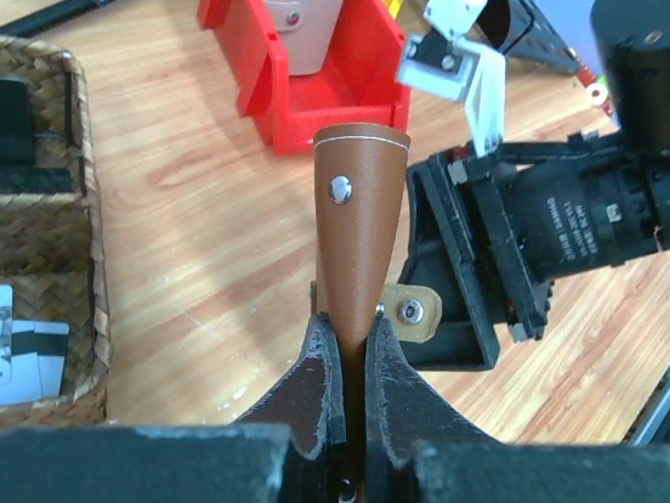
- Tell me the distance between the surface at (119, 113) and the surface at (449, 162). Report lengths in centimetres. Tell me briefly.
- About 24.8 centimetres.
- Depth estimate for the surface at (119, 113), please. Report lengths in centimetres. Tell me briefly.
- Looks like 37.0 centimetres.
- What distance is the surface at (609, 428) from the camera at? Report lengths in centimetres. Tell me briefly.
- The depth is 41.6 centimetres.
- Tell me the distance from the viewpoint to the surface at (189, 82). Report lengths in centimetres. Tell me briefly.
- I'd estimate 40.7 centimetres.
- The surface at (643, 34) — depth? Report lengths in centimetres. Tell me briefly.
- 15.7 centimetres from the camera.
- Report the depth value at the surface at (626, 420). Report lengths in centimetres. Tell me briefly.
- I'd say 42.8 centimetres.
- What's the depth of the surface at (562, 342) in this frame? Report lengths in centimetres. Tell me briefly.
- I'd say 43.8 centimetres.
